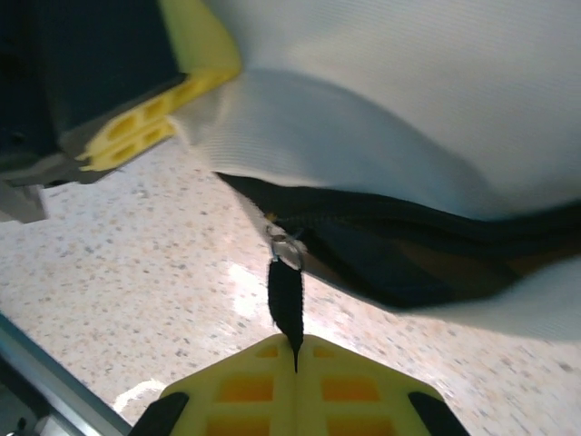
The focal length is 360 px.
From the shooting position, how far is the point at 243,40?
13.8 centimetres

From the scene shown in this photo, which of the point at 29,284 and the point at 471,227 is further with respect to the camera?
the point at 29,284

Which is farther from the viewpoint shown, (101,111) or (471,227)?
(471,227)

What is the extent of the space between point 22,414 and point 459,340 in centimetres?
29.2

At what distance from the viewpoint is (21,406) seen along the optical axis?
0.25 m

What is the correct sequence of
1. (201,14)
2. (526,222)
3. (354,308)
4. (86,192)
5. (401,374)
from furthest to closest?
1. (86,192)
2. (354,308)
3. (526,222)
4. (201,14)
5. (401,374)

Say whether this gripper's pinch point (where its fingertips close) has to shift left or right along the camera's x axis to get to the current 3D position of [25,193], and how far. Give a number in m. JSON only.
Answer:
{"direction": "left", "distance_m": 0.081}

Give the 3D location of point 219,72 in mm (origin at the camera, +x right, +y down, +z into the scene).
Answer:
(-24, -50, 117)

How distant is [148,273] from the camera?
21.3 cm

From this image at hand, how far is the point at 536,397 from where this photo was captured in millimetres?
159

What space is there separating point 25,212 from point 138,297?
0.369 ft

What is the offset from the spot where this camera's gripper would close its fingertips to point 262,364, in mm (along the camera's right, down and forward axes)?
(-7, -5, -19)

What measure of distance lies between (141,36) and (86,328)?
0.677 feet

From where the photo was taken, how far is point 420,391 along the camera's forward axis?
0.06 meters

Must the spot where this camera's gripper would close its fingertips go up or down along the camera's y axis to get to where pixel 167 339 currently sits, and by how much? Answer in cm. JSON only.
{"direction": "down", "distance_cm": 3.7}

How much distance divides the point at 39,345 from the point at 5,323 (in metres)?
0.03

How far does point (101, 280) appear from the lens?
22.4 centimetres

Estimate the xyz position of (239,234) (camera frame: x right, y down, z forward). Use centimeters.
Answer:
(-2.8, 0.7, 19.2)

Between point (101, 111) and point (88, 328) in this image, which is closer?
point (101, 111)

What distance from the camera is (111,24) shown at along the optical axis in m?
0.09

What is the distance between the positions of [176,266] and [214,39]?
131mm

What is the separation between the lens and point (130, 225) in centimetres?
21.3

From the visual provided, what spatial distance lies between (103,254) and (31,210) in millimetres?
111

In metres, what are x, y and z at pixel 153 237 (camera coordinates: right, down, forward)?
(-0.081, 0.009, 0.209)

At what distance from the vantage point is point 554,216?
0.13 metres

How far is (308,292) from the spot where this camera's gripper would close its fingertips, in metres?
0.09

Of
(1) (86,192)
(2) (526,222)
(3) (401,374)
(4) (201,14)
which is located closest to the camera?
(3) (401,374)
